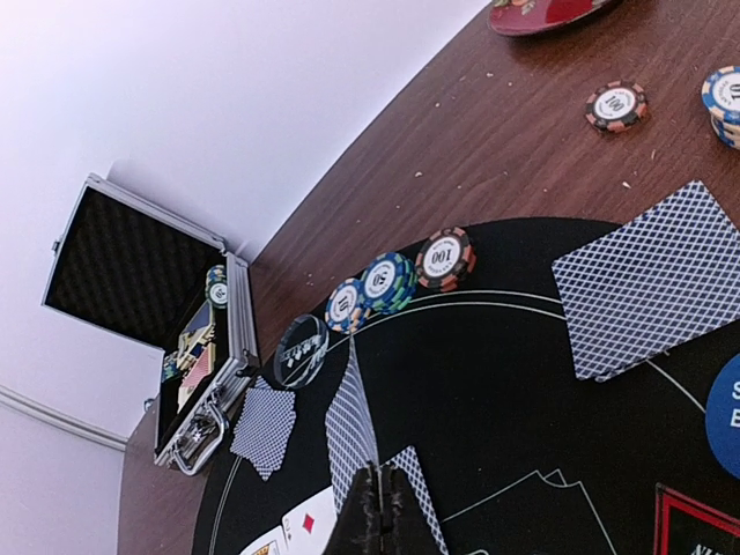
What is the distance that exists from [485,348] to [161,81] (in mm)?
433

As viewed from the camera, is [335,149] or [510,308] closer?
[510,308]

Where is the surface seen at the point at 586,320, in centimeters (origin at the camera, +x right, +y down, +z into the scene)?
(9.2, 2.0, 15.3)

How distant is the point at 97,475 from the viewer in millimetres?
597

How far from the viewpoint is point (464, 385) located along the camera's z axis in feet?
0.61

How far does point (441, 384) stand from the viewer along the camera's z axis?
19.7cm

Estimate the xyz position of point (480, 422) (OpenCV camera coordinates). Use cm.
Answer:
(4.9, 6.9, 17.0)

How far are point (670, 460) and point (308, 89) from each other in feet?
1.52

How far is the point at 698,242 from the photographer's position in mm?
125

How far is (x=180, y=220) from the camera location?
1.508 feet

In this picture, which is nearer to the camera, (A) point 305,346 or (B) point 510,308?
(B) point 510,308

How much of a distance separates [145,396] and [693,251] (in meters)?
0.81

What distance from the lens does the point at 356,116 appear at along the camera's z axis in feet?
1.49

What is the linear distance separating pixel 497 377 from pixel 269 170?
39.2 centimetres

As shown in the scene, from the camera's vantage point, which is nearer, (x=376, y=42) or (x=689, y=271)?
(x=689, y=271)

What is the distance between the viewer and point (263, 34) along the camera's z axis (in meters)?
0.37

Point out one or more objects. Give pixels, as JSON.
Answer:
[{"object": "blue disc", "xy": [725, 416]}, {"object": "clear disc", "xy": [301, 349]}]

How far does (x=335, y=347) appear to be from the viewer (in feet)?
0.91
